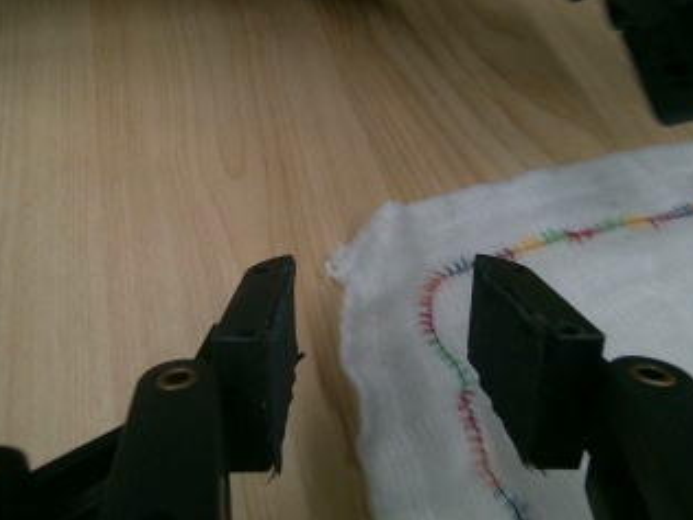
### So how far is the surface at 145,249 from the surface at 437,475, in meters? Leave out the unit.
0.102

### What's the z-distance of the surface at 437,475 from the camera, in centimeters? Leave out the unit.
11.7

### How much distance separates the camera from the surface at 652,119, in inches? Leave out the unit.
7.3

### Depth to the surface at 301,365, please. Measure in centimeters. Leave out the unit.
12.7

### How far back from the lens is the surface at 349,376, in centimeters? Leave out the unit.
12.7

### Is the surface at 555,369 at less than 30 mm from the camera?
no

